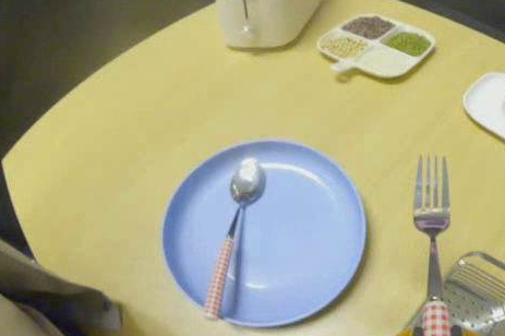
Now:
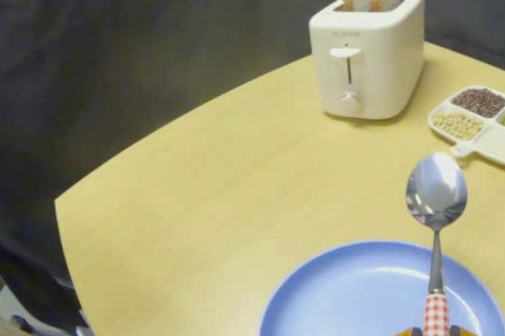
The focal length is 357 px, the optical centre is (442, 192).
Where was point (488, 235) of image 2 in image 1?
[358, 137]
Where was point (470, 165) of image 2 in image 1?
[351, 79]
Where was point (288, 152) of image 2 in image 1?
[195, 82]
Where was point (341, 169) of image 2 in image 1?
[238, 91]
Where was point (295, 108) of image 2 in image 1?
[203, 45]
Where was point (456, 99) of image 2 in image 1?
[346, 26]
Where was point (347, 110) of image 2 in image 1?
[244, 42]
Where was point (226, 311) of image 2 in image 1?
[142, 220]
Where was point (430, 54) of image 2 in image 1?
out of view
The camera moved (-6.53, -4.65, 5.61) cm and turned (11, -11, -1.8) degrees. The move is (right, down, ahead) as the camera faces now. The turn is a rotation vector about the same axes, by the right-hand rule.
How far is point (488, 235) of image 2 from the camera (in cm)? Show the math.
Same point in image 1: (358, 137)
Lens distortion: too large to triangulate
Depth ~ 37.7 cm
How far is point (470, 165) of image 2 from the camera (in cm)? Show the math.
Same point in image 1: (351, 79)
Lens distortion: too large to triangulate
Depth ~ 44.9 cm
